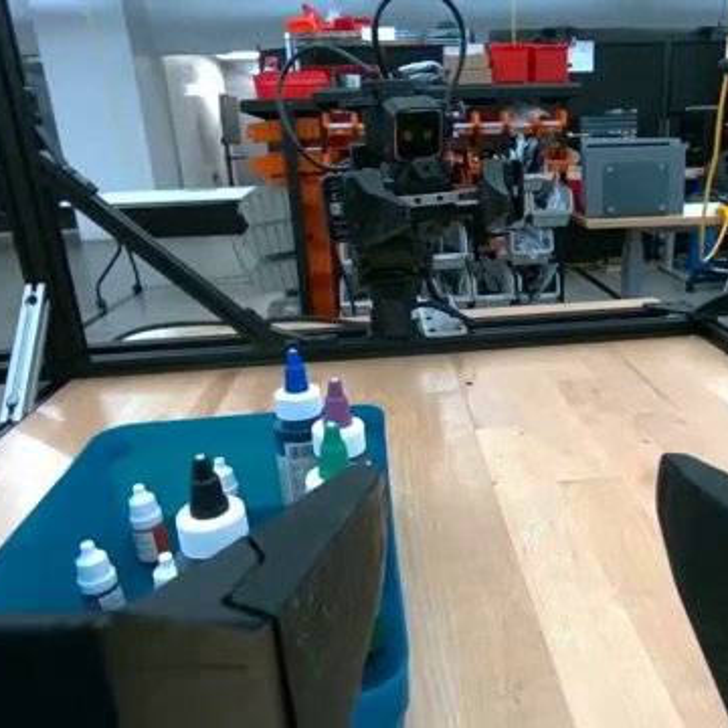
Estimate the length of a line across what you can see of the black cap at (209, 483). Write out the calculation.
Physical size ≈ 2.3 cm
Edges: (209, 462), (209, 518)
Size in the image = 518 − 462 = 56 px
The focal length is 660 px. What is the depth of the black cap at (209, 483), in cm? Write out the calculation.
Depth = focal length × physical size / size in the image = 660 × 2.3 / 56 = 27.1 cm
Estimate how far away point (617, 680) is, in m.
0.30
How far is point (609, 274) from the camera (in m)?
2.82
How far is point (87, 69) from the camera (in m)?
3.98
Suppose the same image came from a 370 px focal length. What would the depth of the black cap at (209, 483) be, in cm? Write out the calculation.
Depth = focal length × physical size / size in the image = 370 × 2.3 / 56 = 15.2 cm
